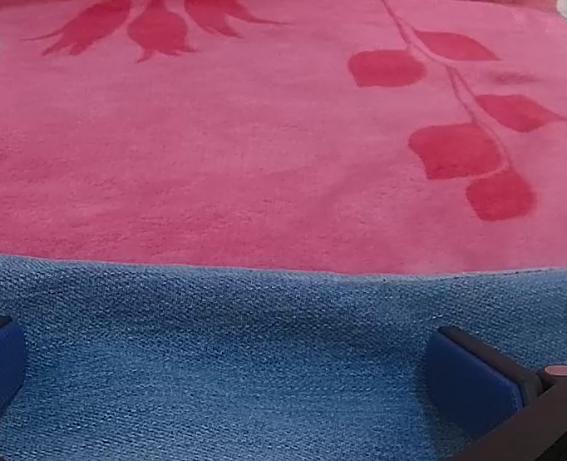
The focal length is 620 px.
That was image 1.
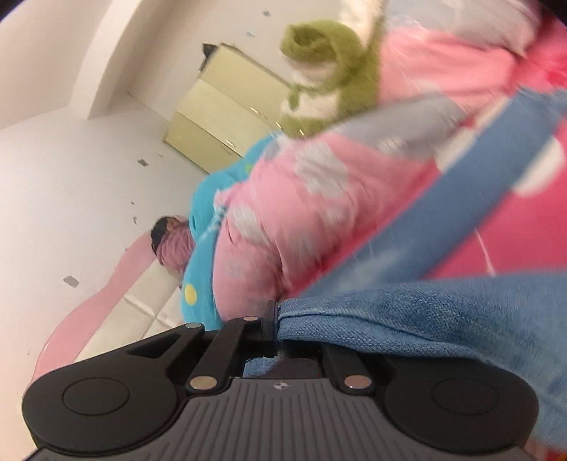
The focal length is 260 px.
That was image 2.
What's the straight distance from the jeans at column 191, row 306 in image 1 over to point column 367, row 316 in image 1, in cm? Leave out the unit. 4.1
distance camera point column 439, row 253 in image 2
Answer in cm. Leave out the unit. 26.9
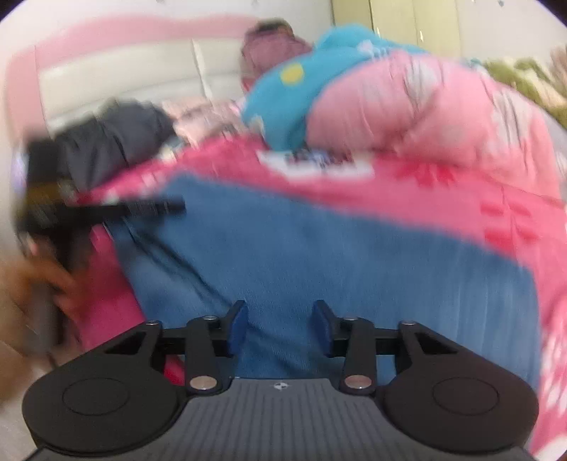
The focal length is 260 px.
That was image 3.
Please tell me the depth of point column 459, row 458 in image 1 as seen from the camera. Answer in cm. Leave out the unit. 7.5
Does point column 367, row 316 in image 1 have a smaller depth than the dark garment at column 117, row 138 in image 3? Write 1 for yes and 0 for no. 1
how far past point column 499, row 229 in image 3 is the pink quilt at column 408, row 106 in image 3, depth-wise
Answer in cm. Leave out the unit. 15.6
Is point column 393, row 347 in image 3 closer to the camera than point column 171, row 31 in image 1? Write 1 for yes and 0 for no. 1
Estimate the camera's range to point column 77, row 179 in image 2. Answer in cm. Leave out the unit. 136.3
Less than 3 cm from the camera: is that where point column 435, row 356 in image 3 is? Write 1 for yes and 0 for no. 0
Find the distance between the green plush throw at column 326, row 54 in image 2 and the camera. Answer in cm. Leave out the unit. 31.8
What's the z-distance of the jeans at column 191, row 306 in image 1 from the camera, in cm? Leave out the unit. 14.1
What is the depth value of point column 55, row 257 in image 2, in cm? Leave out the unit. 100.5
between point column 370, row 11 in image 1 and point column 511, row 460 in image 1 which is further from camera point column 370, row 11 in image 1
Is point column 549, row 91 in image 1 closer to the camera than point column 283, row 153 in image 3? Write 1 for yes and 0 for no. 1
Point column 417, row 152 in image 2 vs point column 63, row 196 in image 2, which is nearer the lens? point column 417, row 152 in image 2
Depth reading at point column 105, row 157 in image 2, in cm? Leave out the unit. 163.6
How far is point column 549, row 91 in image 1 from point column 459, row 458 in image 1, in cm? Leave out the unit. 29.3
